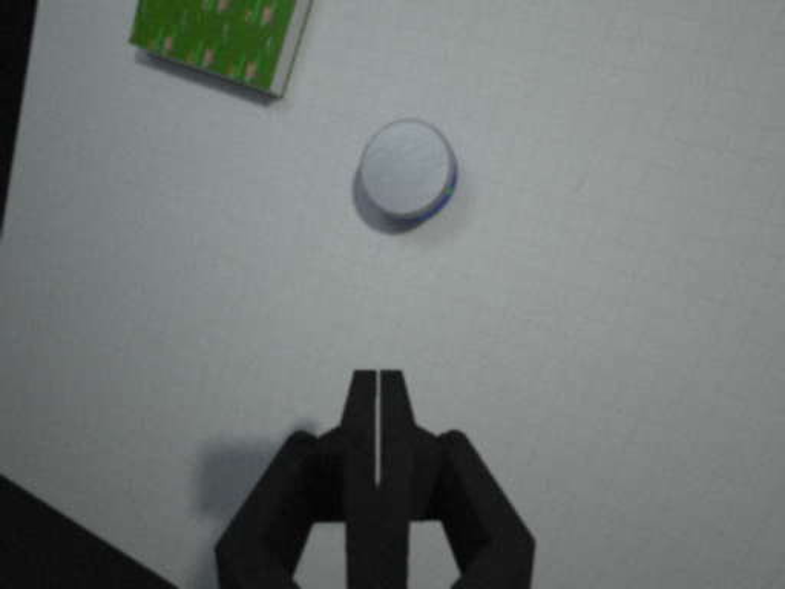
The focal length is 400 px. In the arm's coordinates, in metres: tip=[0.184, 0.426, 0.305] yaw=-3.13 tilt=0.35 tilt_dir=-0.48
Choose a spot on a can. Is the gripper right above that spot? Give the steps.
Can: at (408, 171)
Spot straight below the gripper: (453, 318)
Error right in the image ≈ -0.035 m
Error up in the image ≈ 0.130 m
Image right, in the arm's axes = (cos(yaw), sin(yaw)) = (cos(-3.13), sin(-3.13)) = (-1.000, -0.012)
Image up, in the arm's axes = (-sin(yaw), cos(yaw)) = (0.012, -1.000)
Move = error right × image right + error up × image up = -0.035 × (-1.000, -0.012) + 0.130 × (0.012, -1.000) = (0.037, -0.130) m
New position = tip + move = (0.184, 0.426) + (0.037, -0.130) = (0.221, 0.296) m
Length of the move = √(0.037² + (-0.130)²) = 0.135 m
Lined up (within 0.02 m)? 0.135 ≥ 0.02, so no
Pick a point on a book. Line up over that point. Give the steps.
Book: at (226, 37)
Spot straight below the gripper: (453, 318)
Error right in the image ≈ -0.224 m
Error up in the image ≈ 0.273 m
Image right, in the arm's axes = (cos(yaw), sin(yaw)) = (cos(-3.13), sin(-3.13)) = (-1.000, -0.012)
Image up, in the arm's axes = (-sin(yaw), cos(yaw)) = (0.012, -1.000)
Move = error right × image right + error up × image up = -0.224 × (-1.000, -0.012) + 0.273 × (0.012, -1.000) = (0.227, -0.270) m
New position = tip + move = (0.184, 0.426) + (0.227, -0.270) = (0.411, 0.156) m
Length of the move = √(0.227² + (-0.270)²) = 0.353 m
Lined up before moving (within 0.02 m)? 0.353 ≥ 0.02, so no
